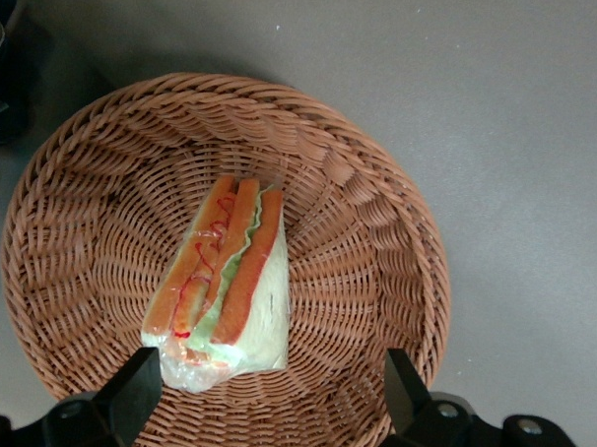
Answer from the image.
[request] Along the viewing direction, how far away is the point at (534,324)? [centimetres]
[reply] 28.9
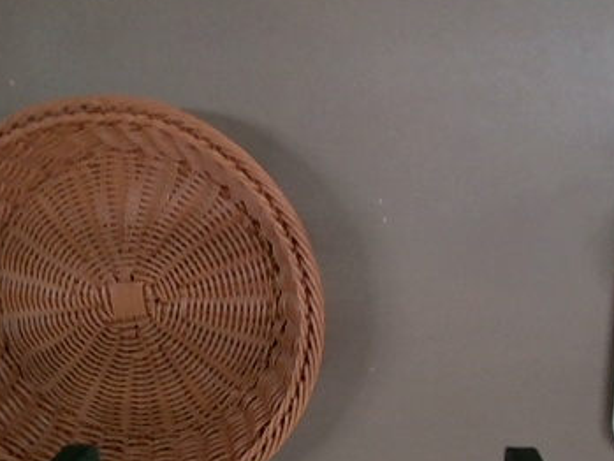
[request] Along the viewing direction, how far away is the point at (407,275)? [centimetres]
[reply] 50.2
